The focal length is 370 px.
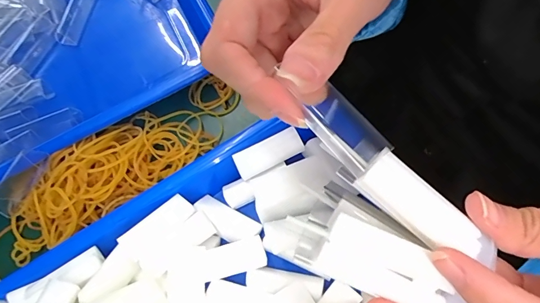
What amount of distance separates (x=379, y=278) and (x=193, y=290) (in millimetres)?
132

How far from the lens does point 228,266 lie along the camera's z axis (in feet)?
0.719

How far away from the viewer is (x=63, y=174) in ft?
0.831

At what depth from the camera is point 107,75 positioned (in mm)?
302

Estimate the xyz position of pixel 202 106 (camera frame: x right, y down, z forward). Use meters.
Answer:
(-0.053, -0.035, 0.287)

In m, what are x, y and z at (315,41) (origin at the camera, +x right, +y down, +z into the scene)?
(0.017, -0.040, 0.136)

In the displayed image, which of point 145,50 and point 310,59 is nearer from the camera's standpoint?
point 310,59

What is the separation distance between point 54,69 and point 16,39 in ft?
0.128

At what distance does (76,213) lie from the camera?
24.9 centimetres

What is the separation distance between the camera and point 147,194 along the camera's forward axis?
237 mm

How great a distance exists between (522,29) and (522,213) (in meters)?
0.087

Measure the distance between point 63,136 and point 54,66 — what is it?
0.090 m

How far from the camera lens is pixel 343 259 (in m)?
0.134

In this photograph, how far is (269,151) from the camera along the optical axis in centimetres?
24.0

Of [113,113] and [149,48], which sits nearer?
[113,113]

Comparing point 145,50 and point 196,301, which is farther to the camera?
point 145,50

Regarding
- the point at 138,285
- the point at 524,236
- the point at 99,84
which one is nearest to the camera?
the point at 524,236

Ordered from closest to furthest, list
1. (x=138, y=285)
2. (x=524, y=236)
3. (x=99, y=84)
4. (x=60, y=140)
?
(x=524, y=236)
(x=138, y=285)
(x=60, y=140)
(x=99, y=84)

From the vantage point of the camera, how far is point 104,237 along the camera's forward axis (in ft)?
0.767

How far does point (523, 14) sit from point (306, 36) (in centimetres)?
10.4

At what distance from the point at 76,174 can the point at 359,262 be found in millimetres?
209

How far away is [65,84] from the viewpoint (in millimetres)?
308

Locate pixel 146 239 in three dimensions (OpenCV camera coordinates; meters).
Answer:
(-0.076, 0.054, 0.227)
